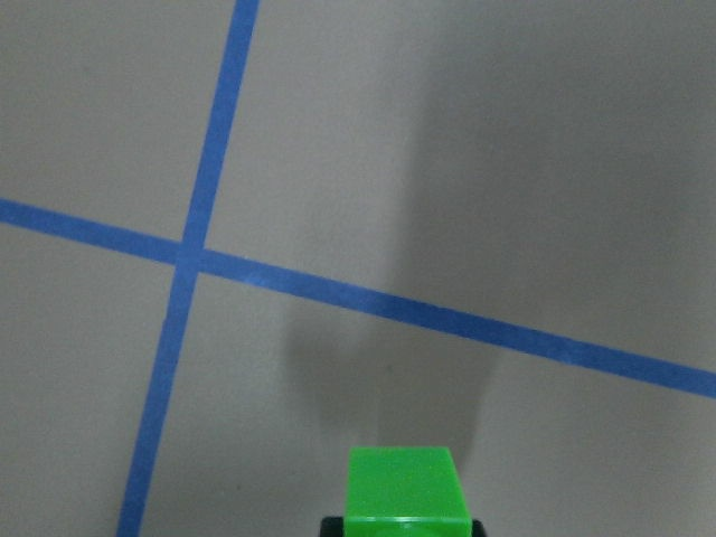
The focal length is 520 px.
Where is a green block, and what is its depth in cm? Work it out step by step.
Location: (405, 486)
Edges: (347, 492), (462, 492)
Apparent size = 462 − 347 = 115 px
Real size ≈ 3.0 cm
Depth = focal length × real size / apparent size = 520 × 3.0 / 115 = 13.6 cm
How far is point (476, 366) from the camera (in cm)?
21.1
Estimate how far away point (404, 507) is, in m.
0.130
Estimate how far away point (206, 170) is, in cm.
21.5
